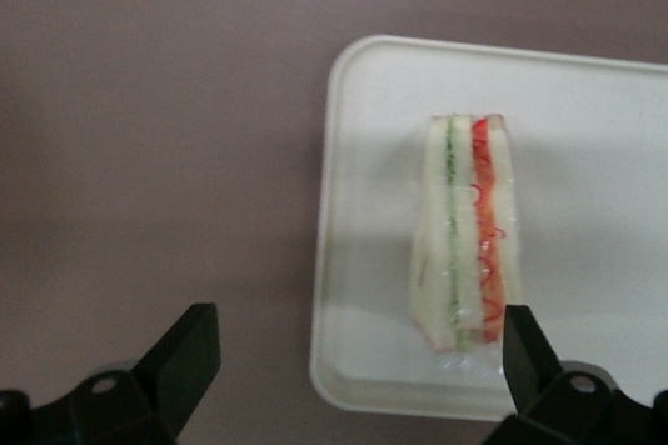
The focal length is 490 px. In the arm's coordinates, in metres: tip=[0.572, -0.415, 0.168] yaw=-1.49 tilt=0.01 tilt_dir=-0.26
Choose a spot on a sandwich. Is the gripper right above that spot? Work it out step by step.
Sandwich: pixel (468, 230)
Going straight down, the gripper lands at: (381, 193)
Error right in the picture ≈ 0.051 m
Error up in the picture ≈ -0.008 m
Picture right, in the arm's axes = (cos(yaw), sin(yaw)) = (cos(-1.49), sin(-1.49)) = (0.081, -0.997)
Picture up, in the arm's axes = (-sin(yaw), cos(yaw)) = (0.997, 0.081)
Move = error right × picture right + error up × picture up = 0.051 × (0.081, -0.997) + (-0.008) × (0.997, 0.081) = (-0.004, -0.051) m
Goal = tip + move = (0.572, -0.415) + (-0.004, -0.051) = (0.568, -0.466) m
Distance to move = √((-0.004)² + (-0.051)²) = 0.051 m
Lined up (within 0.02 m)? 0.051 ≥ 0.02, so no
